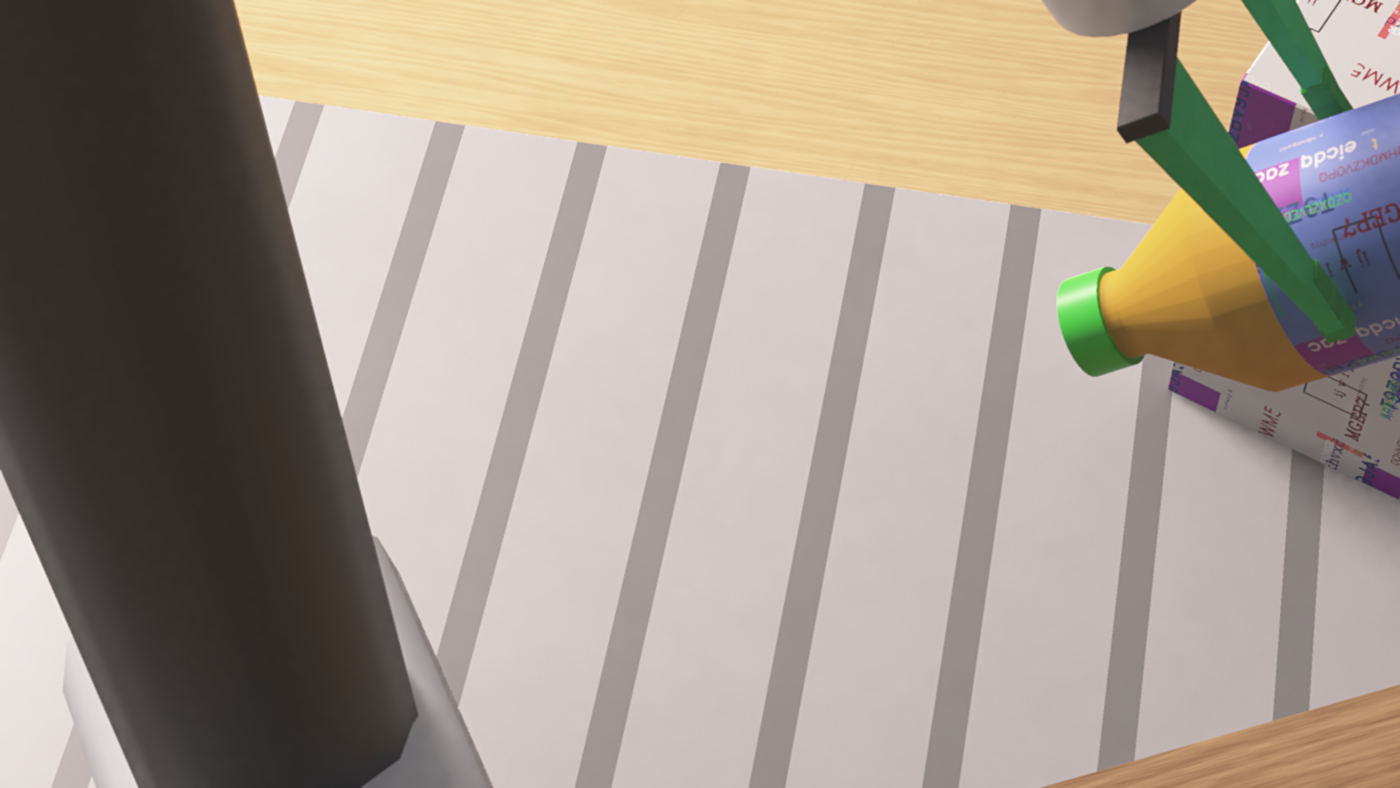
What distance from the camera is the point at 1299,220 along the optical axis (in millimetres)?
794

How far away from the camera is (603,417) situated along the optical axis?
1054mm

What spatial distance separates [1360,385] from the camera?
100.5 cm

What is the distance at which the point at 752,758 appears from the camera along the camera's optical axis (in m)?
0.971

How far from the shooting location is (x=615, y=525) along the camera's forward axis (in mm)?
1026

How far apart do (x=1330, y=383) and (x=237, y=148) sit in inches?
21.15

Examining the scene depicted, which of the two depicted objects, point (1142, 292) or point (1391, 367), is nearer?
point (1142, 292)

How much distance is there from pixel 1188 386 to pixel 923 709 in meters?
0.165

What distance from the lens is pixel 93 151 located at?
54.2cm

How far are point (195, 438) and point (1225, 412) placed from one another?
1.727 feet

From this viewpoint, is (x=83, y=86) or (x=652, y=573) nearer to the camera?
(x=83, y=86)

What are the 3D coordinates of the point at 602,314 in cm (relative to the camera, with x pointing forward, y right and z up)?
(108.2, -3.6, 2.9)

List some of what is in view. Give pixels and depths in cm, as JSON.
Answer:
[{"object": "bottle", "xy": [1230, 297], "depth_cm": 80.6}]

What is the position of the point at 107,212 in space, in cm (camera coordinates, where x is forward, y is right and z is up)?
(55.5, -11.2, 3.4)

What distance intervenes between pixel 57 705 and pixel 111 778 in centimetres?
19.2

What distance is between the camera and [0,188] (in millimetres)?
545

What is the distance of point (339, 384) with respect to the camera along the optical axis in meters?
1.061

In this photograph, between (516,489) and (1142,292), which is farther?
(516,489)
